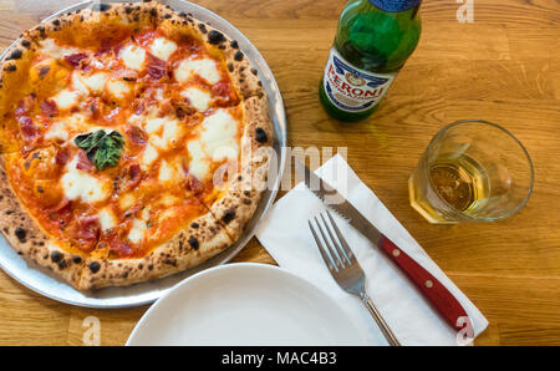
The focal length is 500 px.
Estimate how far from the lens the knife near (391, 252) is. Tell me briefly. Answer: Roughly 459 mm.
Judging by the image, how wide do you think the white paper napkin near (376, 267) is? Tell me briefly. Answer: Approximately 94 mm.
Looking at the drinking glass near (472, 174), how wide is it? Tell me briefly. Answer: Just about 99 mm.
